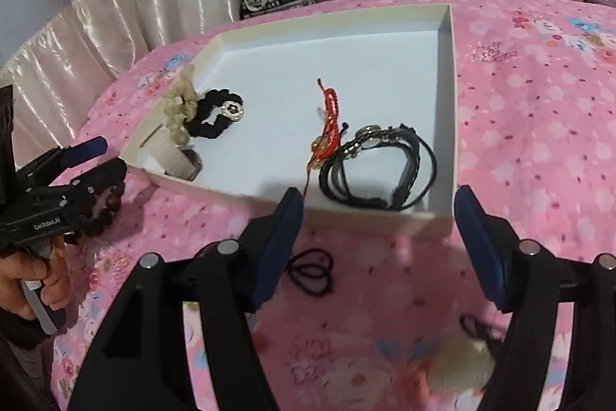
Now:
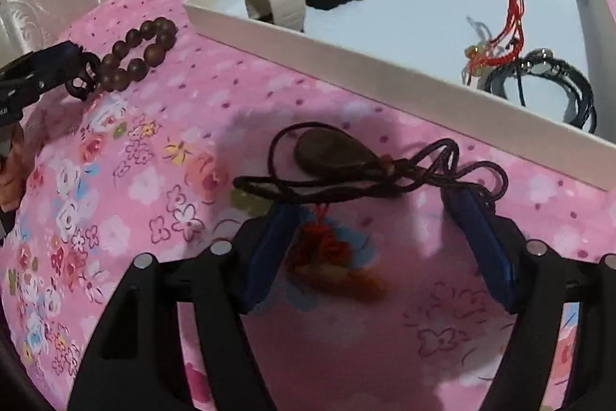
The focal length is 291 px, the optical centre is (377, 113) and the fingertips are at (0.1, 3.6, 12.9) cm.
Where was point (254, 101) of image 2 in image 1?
[178, 230]
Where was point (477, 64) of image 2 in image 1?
[315, 159]
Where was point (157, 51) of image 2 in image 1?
[113, 199]
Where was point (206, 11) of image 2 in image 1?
[132, 166]
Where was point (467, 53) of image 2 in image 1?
[312, 147]
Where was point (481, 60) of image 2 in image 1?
[316, 155]
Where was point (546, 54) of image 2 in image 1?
[371, 130]
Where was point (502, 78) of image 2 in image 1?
[338, 163]
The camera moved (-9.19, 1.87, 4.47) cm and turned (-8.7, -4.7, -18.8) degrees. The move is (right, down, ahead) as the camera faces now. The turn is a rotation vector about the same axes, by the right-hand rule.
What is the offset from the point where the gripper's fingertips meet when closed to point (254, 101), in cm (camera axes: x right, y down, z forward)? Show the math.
Match in image 1: (178, 230)
Lens distortion: too large to triangulate
Depth by eye ≈ 16.0 cm
Right of the camera ≈ -7.2 cm
Down from the camera ≈ -0.7 cm
From the fingertips = (right, down, depth) - fingertips = (-7.2, -0.7, 16.0) - (0.1, 3.6, 12.9) = (-7.3, -4.3, 3.1) cm
If I closed now, would that point be between the fingertips? no
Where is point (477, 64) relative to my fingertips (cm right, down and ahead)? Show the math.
Match in image 1: (315, 159)
Lens distortion: small
With the camera's turn undone = (315, 159) rotated by (8.7, 4.7, 18.8) degrees = (335, 97)
Parallax in x = 335 - 477 = -142 px
Pixels from centre = 335 - 377 = -42 px
Depth = (focal length * move right - pixels from centre * move ahead) / parallax = (291 * (-9.19) - (-42) * 4.47) / (-142) = (-2674.29 - (-187.74)) / (-142) = -2486.55 / (-142) = 17.5 cm
Right of the camera ≈ 6.4 cm
Down from the camera ≈ -3.1 cm
From the fingertips = (right, down, depth) - fingertips = (6.4, -3.1, 17.5) - (0.1, 3.6, 12.9) = (6.3, -6.7, 4.6) cm
If I closed now, would that point be between the fingertips? no
